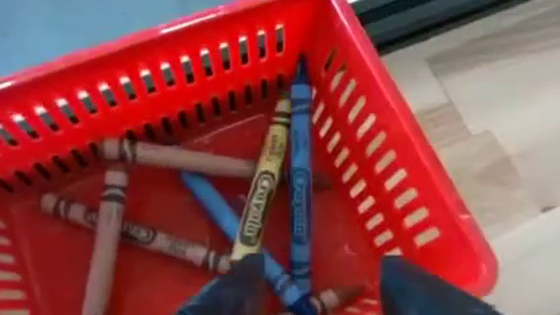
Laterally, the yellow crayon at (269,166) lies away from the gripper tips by 1.6 cm left.
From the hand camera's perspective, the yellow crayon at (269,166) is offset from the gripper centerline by 1.0 cm up.
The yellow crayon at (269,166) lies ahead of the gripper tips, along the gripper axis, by 6.2 cm.
